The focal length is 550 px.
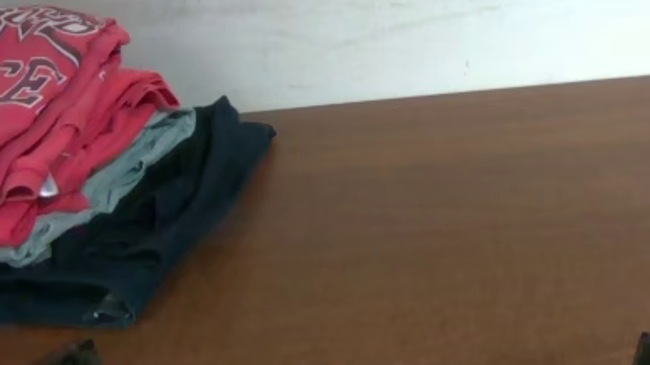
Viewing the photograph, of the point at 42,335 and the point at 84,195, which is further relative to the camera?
the point at 84,195

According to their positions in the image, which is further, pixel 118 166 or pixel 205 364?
pixel 118 166

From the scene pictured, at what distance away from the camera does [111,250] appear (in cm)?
37.2

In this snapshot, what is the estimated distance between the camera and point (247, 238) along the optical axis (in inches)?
16.61

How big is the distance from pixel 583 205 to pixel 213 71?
1.337ft

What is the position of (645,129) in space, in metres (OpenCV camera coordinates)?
(0.306, -0.050, 0.491)

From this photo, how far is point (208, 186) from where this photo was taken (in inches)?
16.58

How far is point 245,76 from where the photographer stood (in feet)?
2.014

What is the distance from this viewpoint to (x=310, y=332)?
332mm

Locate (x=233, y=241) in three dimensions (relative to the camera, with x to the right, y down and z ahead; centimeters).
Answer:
(-6.8, 4.5, 42.2)

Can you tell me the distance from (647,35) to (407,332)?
0.474 meters

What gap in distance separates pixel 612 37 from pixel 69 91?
1.773ft

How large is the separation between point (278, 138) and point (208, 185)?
0.157m

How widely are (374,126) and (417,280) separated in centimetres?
23.9

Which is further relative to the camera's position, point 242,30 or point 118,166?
point 242,30

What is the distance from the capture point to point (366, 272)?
14.63 inches

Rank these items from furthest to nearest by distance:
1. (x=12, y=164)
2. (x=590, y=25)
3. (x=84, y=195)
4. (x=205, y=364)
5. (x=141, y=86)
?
(x=590, y=25) > (x=141, y=86) > (x=84, y=195) > (x=12, y=164) > (x=205, y=364)

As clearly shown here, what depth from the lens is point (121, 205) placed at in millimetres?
417

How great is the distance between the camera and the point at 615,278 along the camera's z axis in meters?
0.333

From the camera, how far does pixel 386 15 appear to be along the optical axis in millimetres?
573

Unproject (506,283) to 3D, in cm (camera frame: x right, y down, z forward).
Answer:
(11.8, 6.5, 34.3)

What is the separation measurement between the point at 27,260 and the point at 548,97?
50.3 centimetres

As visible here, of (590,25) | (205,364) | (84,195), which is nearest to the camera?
(205,364)
